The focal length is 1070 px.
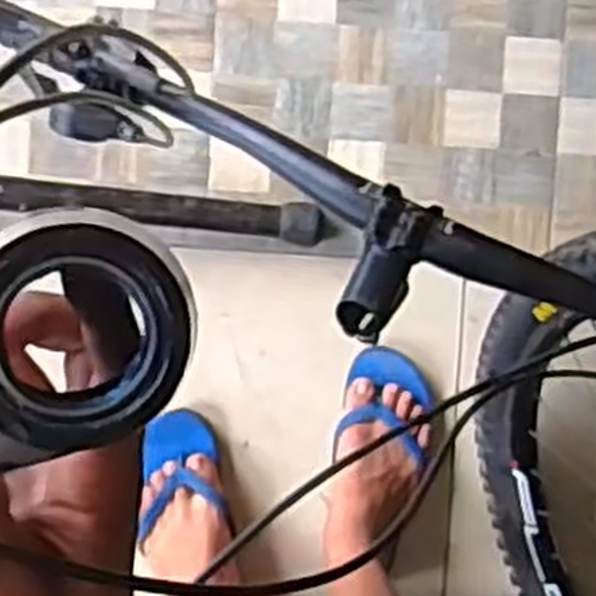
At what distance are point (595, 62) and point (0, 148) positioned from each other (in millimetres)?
682

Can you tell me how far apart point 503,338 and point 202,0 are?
1.709 feet

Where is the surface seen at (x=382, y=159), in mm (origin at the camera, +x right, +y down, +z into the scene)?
(100, -162, 1236)

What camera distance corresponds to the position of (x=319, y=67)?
122.7 cm

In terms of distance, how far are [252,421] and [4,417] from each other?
3.411 feet

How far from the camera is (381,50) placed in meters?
1.220

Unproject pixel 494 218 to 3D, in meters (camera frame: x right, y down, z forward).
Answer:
(0.232, -0.094, 1.242)

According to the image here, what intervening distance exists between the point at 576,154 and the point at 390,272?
2.112 ft

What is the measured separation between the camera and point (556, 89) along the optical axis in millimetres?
1206

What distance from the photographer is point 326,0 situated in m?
1.220

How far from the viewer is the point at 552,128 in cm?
121.8

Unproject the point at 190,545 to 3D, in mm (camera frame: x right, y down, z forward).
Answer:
(-116, 274, 1233)

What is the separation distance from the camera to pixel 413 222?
25.71 inches

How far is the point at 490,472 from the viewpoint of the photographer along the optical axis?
47.63 inches

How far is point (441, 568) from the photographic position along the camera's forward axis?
1285mm

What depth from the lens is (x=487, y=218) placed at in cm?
124.1
